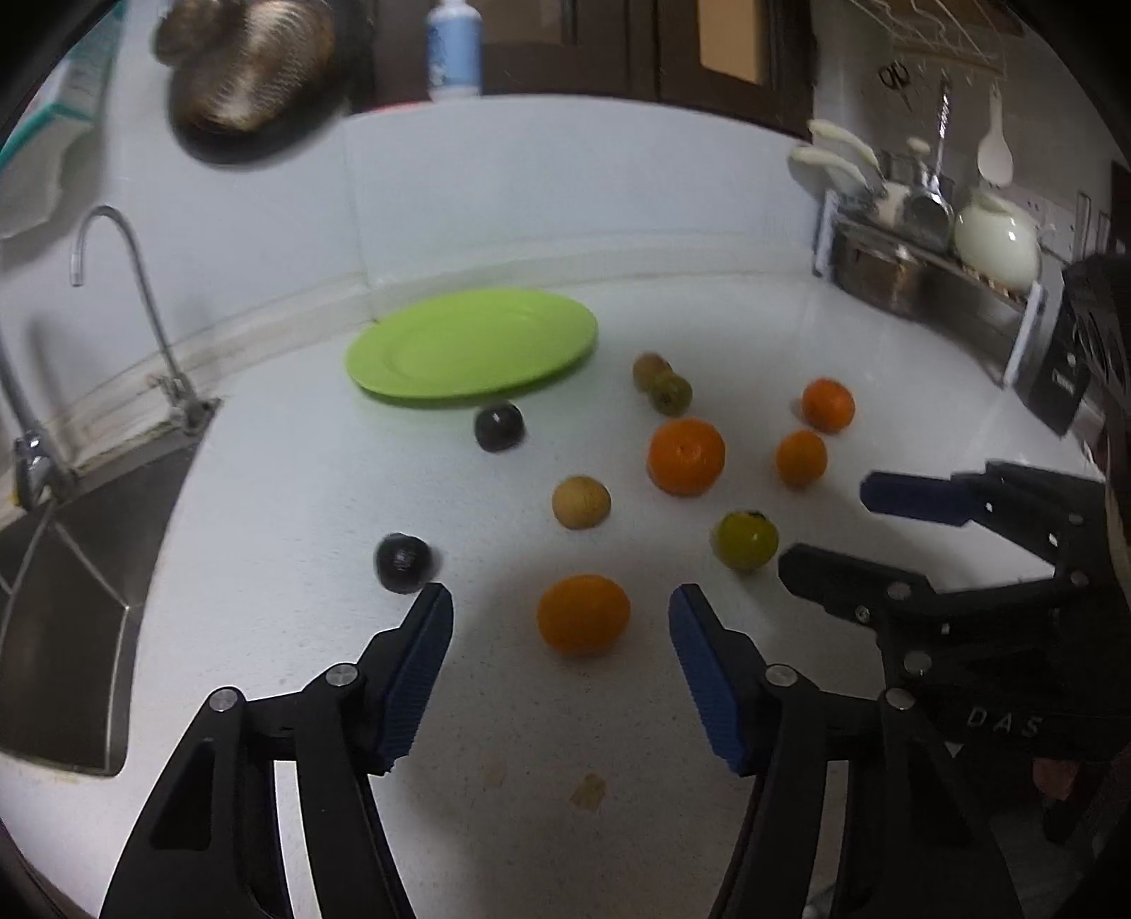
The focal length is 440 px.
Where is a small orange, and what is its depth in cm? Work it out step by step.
Pixel: (685, 451)
Opposite edges: (647, 457), (724, 457)
Size in pixels = 724 - 647 = 77 px
True size ≈ 4.0 cm
Depth = focal length · true size / size in pixels = 440 · 4.0 / 77 = 22.9 cm
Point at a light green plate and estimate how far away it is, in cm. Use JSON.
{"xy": [473, 343], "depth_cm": 37.0}
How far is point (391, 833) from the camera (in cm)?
10.6
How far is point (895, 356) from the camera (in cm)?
38.6
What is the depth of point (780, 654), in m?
0.16
